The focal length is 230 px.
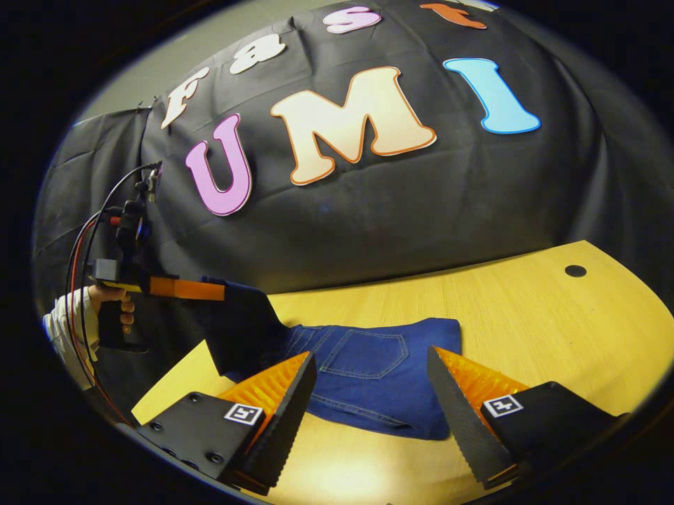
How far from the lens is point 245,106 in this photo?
494 mm

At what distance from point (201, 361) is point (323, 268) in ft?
1.539

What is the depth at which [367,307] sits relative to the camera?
0.498 meters

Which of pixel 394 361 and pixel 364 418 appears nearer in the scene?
pixel 364 418

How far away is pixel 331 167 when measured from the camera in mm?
494

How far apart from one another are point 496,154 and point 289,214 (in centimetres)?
53.6

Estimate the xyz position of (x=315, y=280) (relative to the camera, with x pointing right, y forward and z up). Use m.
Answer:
(-0.064, 0.653, -0.094)

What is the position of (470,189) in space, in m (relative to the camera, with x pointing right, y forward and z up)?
(0.288, 0.411, 0.163)

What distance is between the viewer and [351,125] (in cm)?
44.5

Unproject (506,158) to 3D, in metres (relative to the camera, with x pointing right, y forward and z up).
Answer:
(0.365, 0.350, 0.245)

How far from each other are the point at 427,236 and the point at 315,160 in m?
0.337

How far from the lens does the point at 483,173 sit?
38.6 cm

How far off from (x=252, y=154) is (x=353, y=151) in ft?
0.943

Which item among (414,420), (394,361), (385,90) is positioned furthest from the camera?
(385,90)

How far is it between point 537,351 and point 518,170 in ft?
1.406

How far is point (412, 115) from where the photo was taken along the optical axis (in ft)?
1.303

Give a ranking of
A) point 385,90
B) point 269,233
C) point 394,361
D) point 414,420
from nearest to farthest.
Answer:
point 414,420 → point 394,361 → point 385,90 → point 269,233

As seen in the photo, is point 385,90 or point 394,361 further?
point 385,90

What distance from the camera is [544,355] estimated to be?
171mm

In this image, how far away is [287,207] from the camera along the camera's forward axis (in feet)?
1.874

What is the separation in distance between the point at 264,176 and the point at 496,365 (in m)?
0.673

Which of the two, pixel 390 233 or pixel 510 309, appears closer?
pixel 510 309

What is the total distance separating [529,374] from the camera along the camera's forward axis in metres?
0.162
